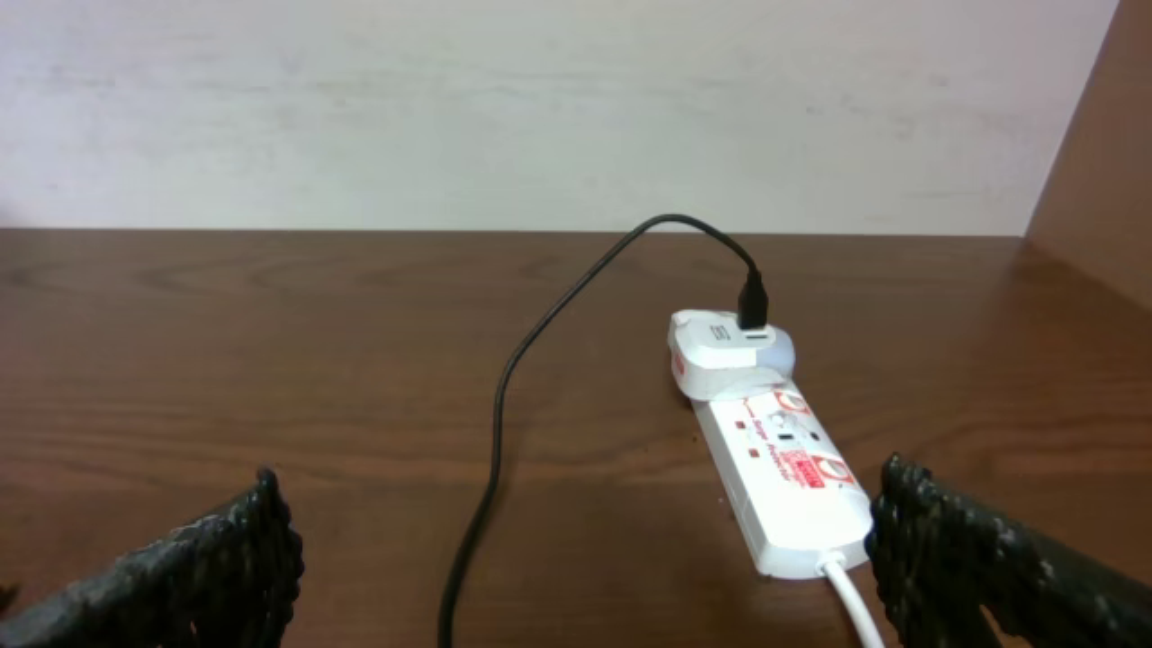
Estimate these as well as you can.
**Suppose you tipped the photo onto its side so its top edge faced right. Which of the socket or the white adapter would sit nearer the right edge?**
the white adapter

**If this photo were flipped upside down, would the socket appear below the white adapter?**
no

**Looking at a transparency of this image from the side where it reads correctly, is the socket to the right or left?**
right

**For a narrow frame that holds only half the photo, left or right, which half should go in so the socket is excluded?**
left

